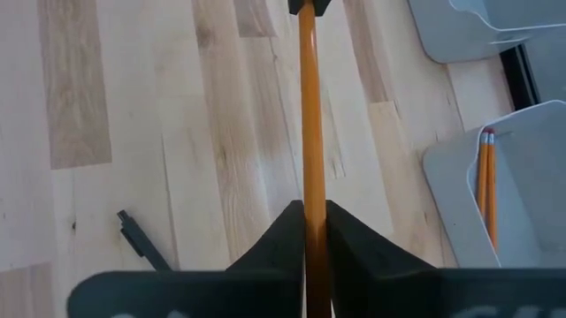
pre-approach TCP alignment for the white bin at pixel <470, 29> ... right by 0.183 m and up by 0.080 m
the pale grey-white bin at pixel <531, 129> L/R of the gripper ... right
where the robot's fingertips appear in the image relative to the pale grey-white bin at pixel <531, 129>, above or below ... below
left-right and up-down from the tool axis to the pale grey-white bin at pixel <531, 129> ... right by 0.275 m and down by 0.026 m
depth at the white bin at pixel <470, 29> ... 0.296 m
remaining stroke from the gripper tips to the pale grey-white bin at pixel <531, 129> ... 0.225 m
